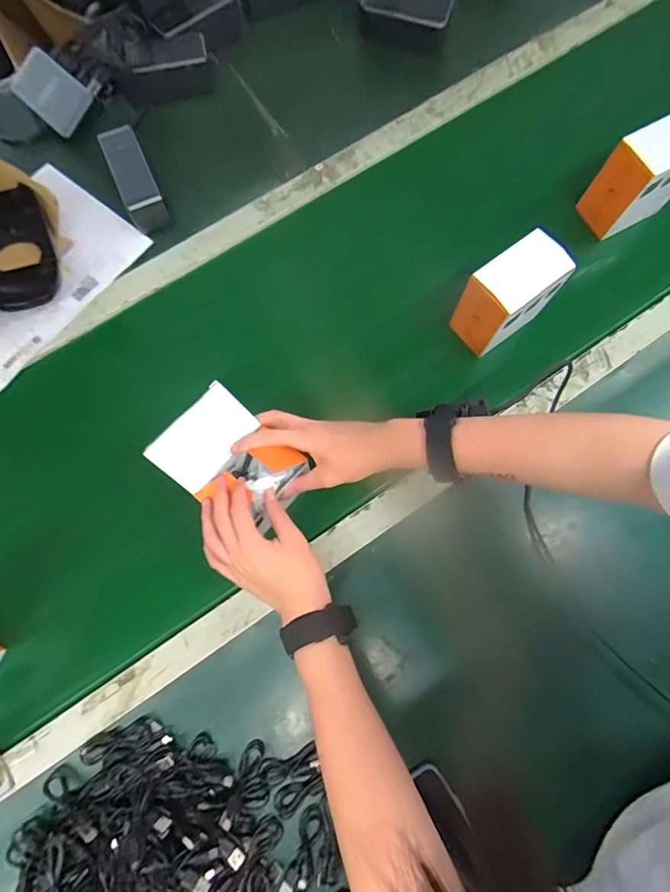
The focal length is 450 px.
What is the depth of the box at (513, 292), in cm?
54.2
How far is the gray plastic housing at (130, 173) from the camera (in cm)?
60.2
